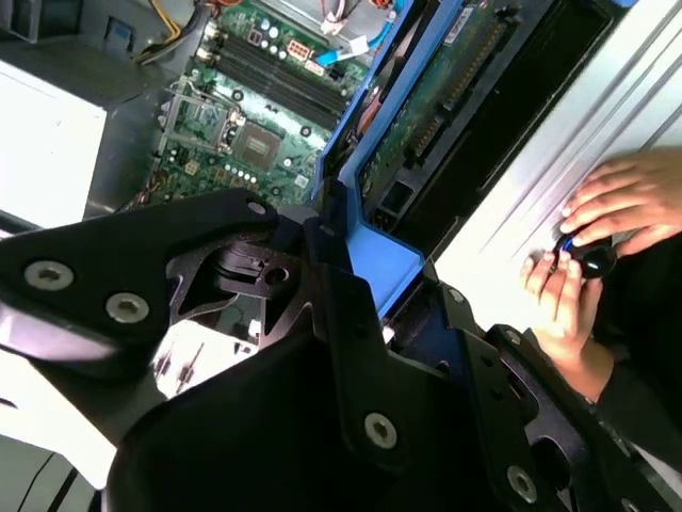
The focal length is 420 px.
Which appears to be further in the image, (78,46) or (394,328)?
(78,46)

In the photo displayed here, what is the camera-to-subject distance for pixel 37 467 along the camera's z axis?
3.926 feet

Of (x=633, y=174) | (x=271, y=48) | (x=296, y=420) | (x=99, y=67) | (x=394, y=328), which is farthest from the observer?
(x=633, y=174)

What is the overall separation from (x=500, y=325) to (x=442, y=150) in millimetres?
54

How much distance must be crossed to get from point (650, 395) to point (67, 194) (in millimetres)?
726

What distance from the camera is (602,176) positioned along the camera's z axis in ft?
1.48

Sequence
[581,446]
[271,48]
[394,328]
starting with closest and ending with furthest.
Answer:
1. [581,446]
2. [394,328]
3. [271,48]

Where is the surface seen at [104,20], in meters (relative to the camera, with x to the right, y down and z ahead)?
(-0.220, -0.218, 0.391)

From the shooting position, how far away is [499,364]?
9.8 cm

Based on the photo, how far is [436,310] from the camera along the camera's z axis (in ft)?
0.40

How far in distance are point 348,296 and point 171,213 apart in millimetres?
43

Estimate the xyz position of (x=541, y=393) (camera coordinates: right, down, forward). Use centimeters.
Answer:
(5.1, 3.5, 10.5)

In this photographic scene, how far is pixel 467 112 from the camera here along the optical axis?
11.6cm

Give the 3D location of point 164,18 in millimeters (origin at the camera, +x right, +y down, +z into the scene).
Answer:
(-142, -190, 337)

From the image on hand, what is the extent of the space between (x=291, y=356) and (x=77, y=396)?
0.04 metres

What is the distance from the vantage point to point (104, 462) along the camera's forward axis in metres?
0.06

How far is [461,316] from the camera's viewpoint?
12.0 cm

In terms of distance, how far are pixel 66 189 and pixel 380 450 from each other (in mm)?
341

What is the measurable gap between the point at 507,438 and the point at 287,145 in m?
0.40

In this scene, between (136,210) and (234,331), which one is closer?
(136,210)

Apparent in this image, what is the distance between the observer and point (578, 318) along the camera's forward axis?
19.90 inches

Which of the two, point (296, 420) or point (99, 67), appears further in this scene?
point (99, 67)

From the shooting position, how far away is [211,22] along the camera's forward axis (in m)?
0.38
